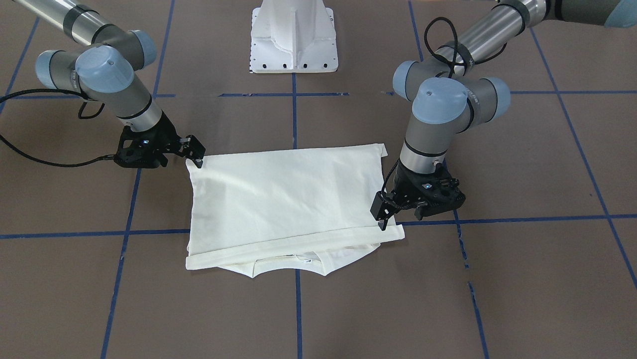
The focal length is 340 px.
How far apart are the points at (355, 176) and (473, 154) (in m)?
0.341
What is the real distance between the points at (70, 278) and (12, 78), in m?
0.631
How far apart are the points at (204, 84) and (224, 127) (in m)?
0.170
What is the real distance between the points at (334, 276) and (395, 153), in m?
0.370
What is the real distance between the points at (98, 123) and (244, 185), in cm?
44.8
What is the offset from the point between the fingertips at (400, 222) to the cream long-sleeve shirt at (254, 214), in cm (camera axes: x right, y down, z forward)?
-33.5, -0.9, 7.8
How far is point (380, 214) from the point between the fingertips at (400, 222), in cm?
9.0
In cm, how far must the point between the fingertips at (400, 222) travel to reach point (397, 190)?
11.9
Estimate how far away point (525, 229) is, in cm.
85.8
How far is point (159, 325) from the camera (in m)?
0.731
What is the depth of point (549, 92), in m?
1.051
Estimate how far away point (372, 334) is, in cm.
74.4
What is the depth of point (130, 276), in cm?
77.1
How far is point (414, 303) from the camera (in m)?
0.774
